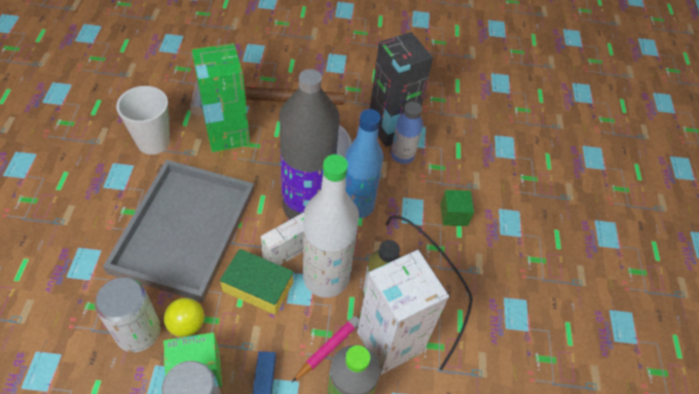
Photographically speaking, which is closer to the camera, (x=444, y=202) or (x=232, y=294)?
(x=232, y=294)

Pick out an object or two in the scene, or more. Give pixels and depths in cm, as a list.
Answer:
- sponge (257, 281): 94.4 cm
- bottle (407, 134): 107.4 cm
- tray (181, 230): 102.8 cm

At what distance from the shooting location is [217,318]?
94.9 centimetres

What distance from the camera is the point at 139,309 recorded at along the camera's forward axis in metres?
0.824

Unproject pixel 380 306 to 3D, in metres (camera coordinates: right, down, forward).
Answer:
(0.040, 0.141, 0.794)

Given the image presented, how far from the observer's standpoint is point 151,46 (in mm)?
1272

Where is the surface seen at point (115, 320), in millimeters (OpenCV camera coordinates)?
(-308, 162, 813)

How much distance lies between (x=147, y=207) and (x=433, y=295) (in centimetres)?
53.3

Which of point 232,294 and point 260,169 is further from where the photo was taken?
point 260,169

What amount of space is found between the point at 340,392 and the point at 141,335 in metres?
0.296

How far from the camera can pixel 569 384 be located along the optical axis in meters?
0.928

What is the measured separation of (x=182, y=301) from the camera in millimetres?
903

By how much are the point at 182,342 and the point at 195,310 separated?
0.220ft

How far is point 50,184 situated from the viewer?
1.065 metres

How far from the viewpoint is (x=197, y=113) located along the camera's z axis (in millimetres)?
1171

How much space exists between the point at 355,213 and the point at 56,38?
829 mm

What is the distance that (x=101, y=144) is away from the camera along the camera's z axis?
44.13 inches
